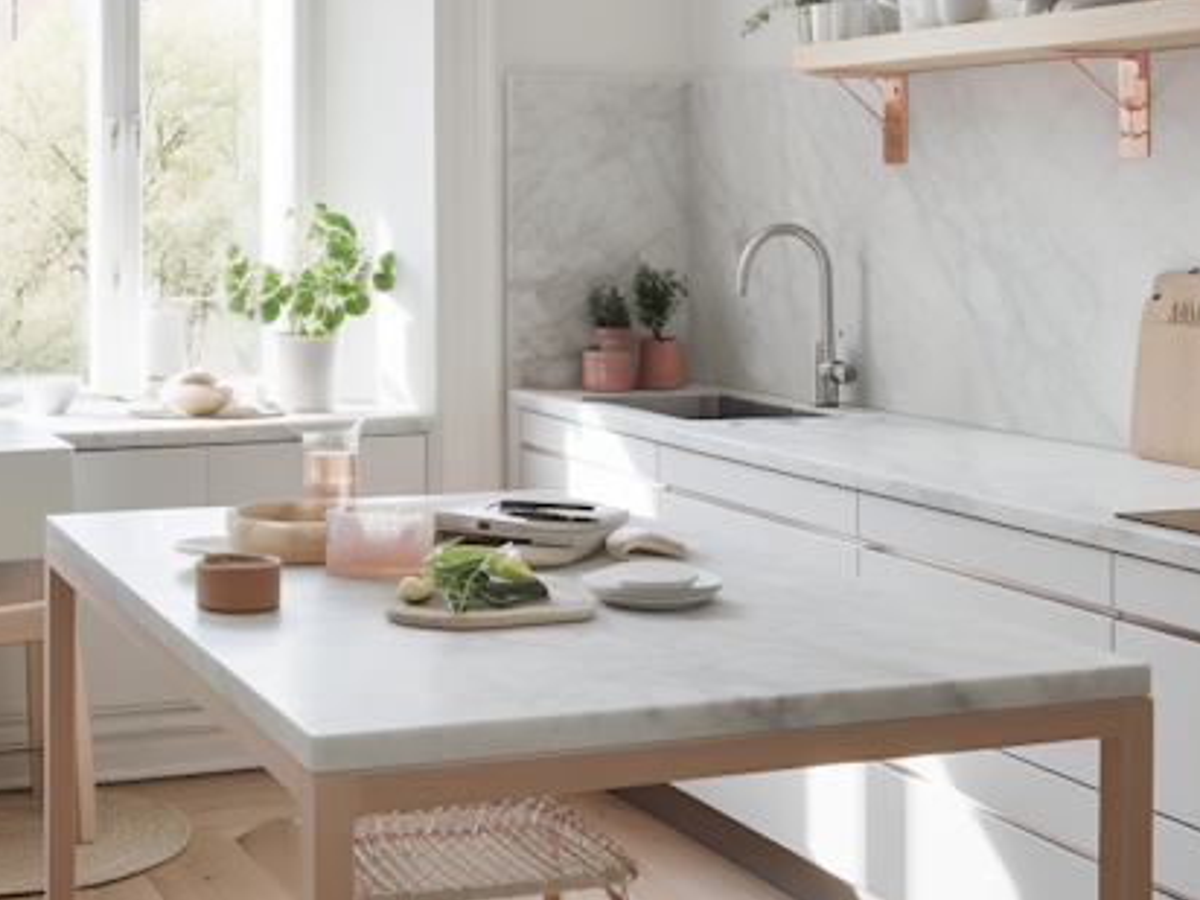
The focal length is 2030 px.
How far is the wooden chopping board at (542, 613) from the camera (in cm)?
216.8
